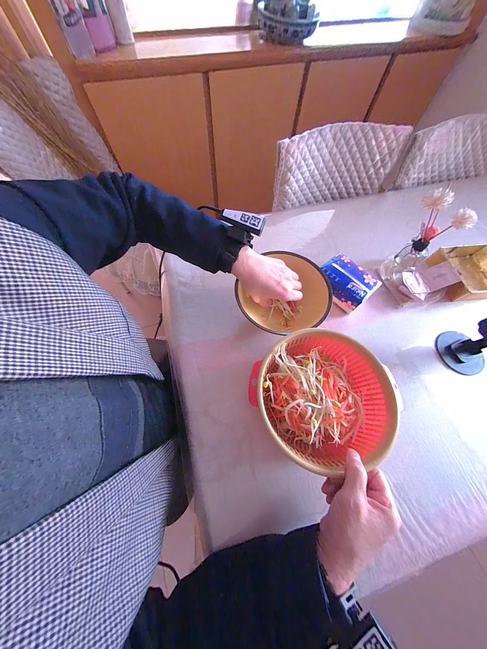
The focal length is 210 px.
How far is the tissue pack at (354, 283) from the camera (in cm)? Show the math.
Edges: (327, 261), (365, 300)
True size ≈ 12.6 cm
Size in pixels = √((365 - 327)² + (300 - 261)²) = 54 px
Depth = focal length × true size / size in pixels = 210 × 12.6 / 54 = 49.0 cm
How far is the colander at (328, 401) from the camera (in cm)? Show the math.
Edges: (250, 402), (402, 402)
True size ≈ 25.5 cm
Size in pixels = 402 - 250 = 152 px
Depth = focal length × true size / size in pixels = 210 × 25.5 / 152 = 35.2 cm
